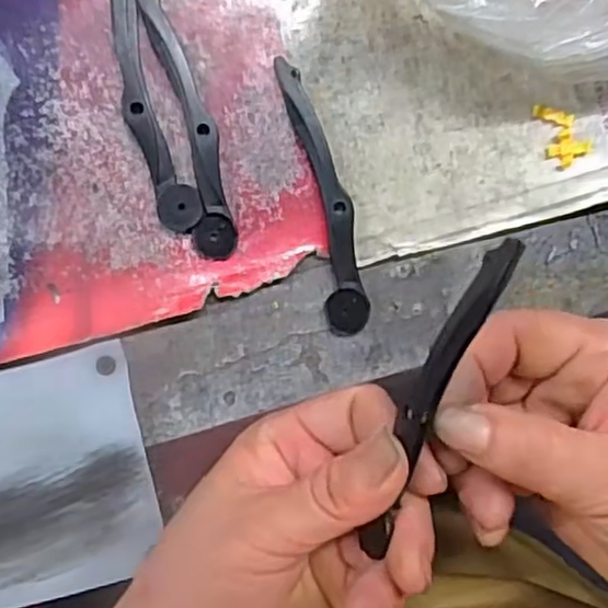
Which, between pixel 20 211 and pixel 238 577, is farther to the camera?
pixel 20 211

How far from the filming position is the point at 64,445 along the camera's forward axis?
0.298m

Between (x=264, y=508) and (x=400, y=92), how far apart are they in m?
0.174

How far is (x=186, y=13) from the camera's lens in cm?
29.2

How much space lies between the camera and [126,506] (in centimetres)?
30.1

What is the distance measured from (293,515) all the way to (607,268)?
17.7 cm

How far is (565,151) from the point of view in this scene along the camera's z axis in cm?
30.8

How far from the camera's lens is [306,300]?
0.310m

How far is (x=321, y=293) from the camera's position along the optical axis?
0.310 meters

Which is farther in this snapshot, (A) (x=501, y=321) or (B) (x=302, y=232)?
(B) (x=302, y=232)

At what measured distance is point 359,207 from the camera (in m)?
0.306

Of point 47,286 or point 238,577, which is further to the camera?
point 47,286

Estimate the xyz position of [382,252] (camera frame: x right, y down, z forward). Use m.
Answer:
(0.033, -0.021, 0.308)

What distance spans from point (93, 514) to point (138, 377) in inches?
2.25

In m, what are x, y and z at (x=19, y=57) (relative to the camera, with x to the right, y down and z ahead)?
(-0.112, -0.097, 0.286)

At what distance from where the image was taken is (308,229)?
305 mm

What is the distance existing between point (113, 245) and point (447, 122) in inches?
5.76

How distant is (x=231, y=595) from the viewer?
0.788 feet

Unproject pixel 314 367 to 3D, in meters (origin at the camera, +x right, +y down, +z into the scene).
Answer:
(0.005, 0.027, 0.312)

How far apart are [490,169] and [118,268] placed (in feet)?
0.520

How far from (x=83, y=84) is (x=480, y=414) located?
7.70 inches
